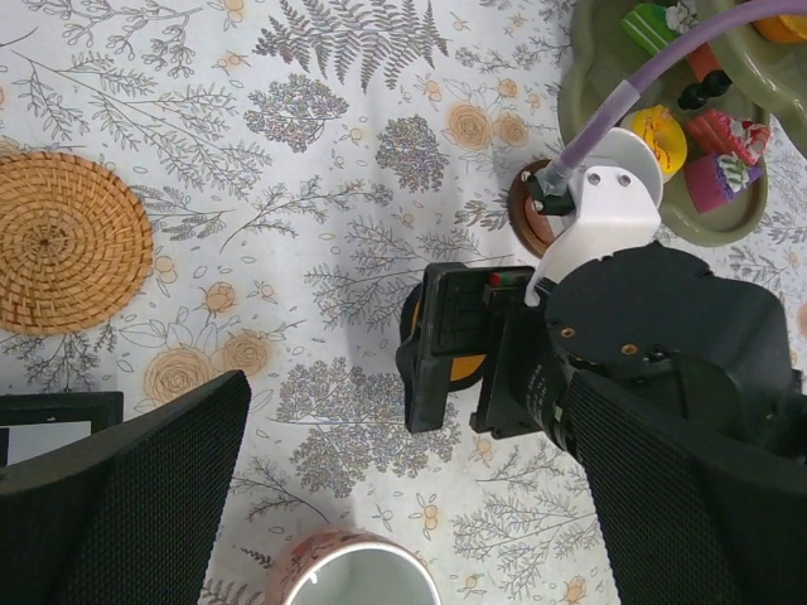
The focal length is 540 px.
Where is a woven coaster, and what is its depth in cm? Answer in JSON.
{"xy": [39, 242], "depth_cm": 30.5}
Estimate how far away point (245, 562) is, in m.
0.323
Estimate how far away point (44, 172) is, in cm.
31.1
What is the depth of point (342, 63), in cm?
40.3
